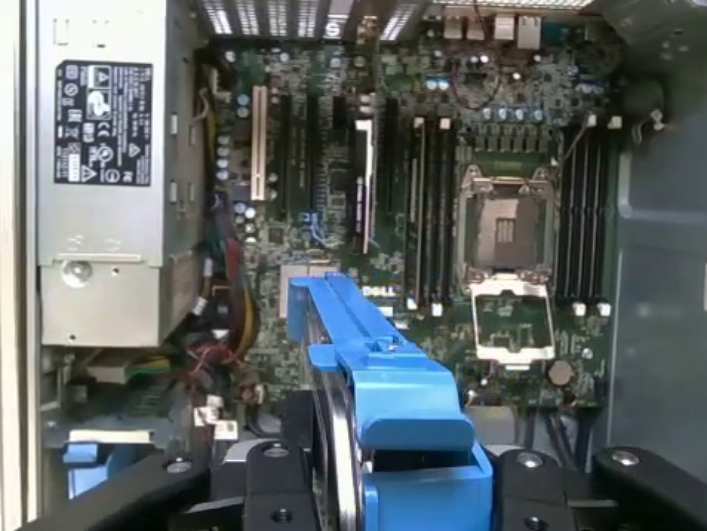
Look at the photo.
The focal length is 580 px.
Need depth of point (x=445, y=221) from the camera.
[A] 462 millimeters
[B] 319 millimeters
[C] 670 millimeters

A

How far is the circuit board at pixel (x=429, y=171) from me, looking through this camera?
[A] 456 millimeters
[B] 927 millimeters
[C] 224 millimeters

A

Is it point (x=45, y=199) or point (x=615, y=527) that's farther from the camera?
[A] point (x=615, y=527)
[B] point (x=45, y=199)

B

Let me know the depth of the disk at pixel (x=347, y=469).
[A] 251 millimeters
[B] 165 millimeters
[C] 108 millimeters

C

